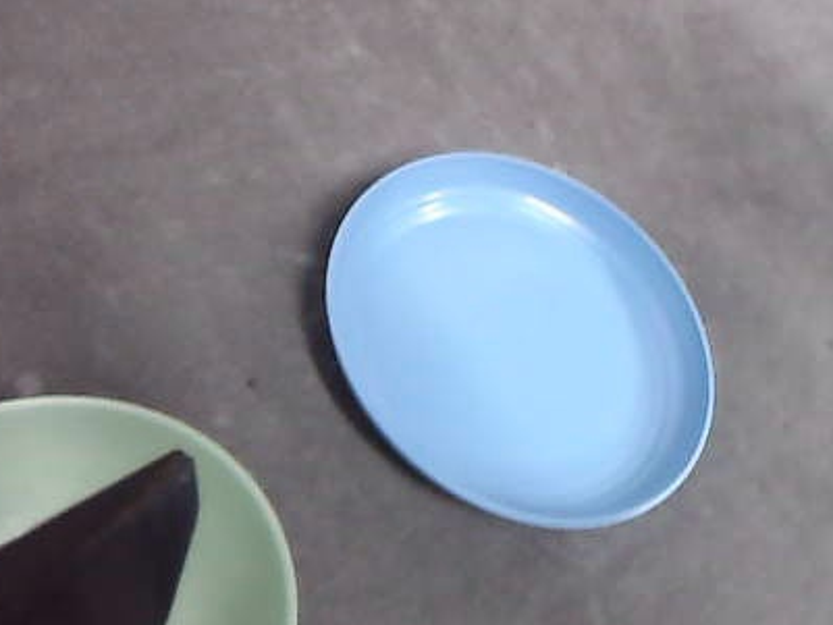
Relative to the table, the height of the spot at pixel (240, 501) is 1.7 inches.
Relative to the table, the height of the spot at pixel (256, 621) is 0.8 inches.
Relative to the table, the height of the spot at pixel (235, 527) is 1.4 inches.
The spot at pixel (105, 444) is 1.5 inches above the table.
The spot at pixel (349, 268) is 0.6 inches above the table.
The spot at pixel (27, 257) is 0.0 inches above the table.
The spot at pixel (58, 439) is 1.6 inches above the table.
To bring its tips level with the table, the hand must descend 10.1 inches.
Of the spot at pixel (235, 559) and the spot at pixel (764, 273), the spot at pixel (764, 273) is lower.
